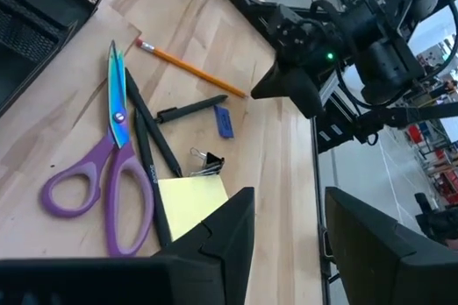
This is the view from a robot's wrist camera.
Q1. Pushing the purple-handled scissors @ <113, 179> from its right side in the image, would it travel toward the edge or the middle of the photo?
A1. The edge.

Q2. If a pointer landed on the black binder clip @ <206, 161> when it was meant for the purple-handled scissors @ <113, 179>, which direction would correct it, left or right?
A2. Left.

